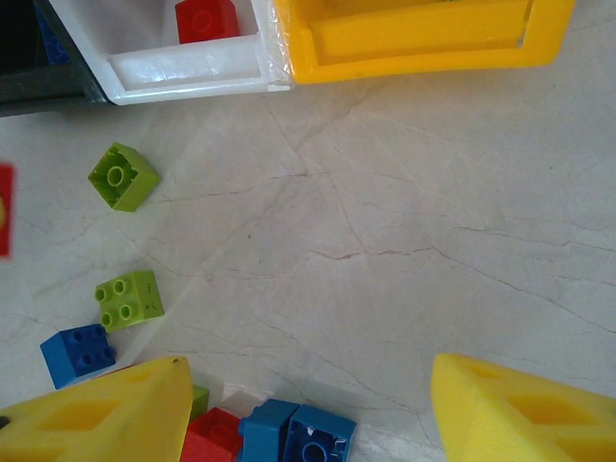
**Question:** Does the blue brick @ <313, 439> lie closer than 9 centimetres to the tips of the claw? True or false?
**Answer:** false

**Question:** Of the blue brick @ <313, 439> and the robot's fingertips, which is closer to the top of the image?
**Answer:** the robot's fingertips

